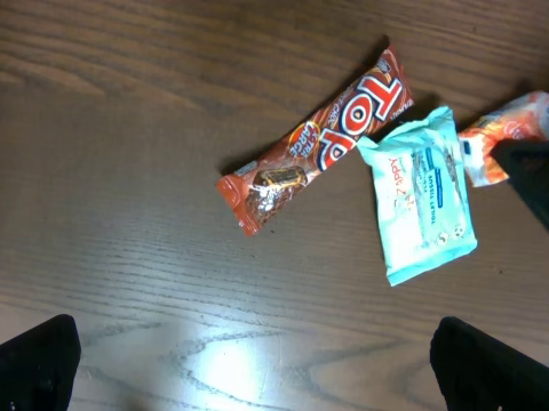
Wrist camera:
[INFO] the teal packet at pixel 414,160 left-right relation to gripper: right
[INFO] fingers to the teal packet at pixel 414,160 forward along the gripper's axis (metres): 0.196
